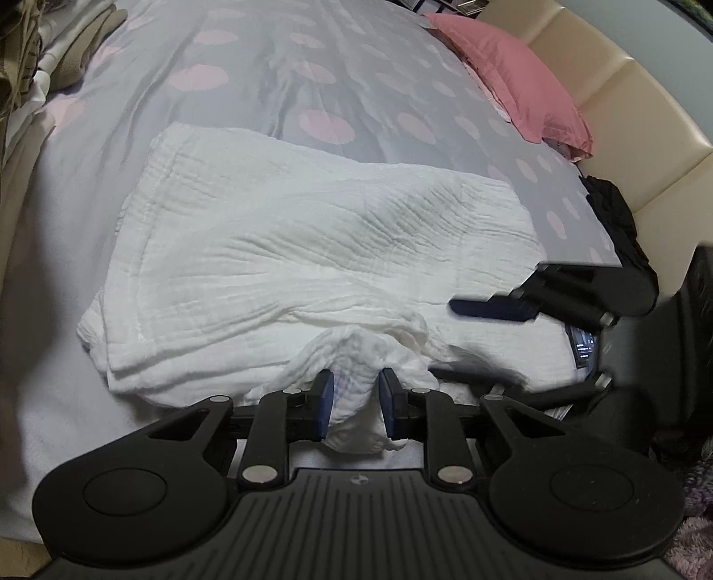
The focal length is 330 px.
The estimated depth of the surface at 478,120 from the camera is 64.2 centimetres.
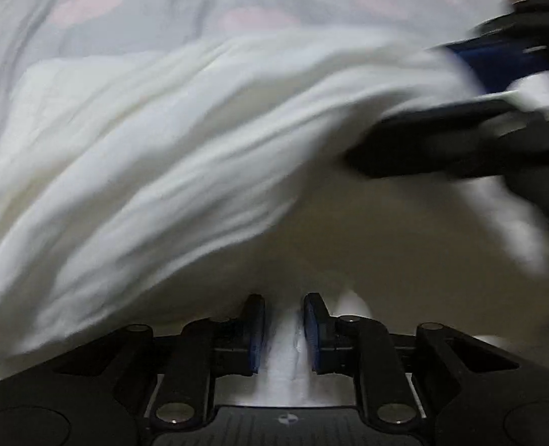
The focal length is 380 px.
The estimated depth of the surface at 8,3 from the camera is 27.8 centimetres.
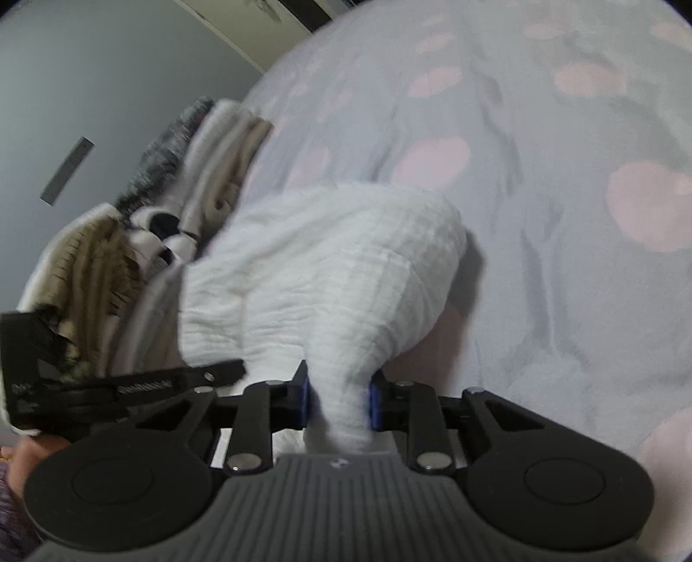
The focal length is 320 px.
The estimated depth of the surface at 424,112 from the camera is 29.1 centimetres.
